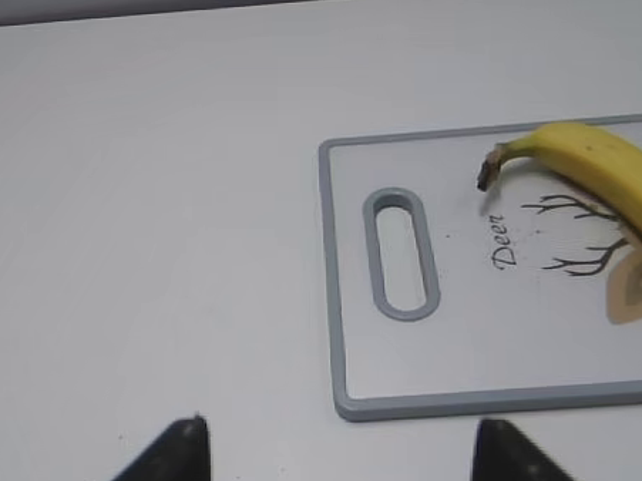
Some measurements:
fingertips to the banana along approach axis (centimetres) ... 33.1
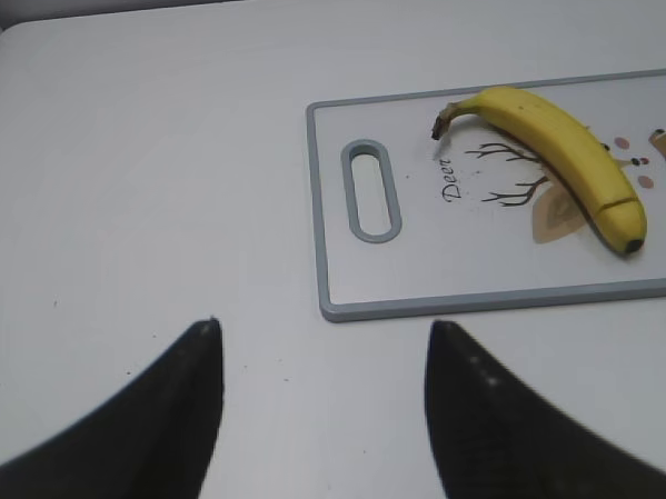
fingertips to the banana along approach axis (centimetres) ... 31.2
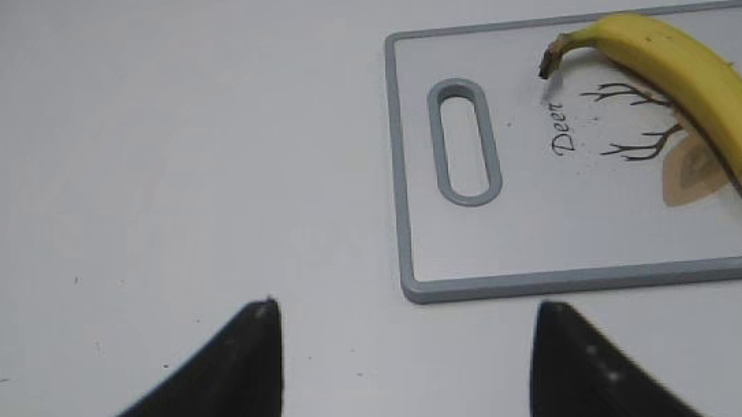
fingertips to the banana along approach axis (centimetres) ... 30.7
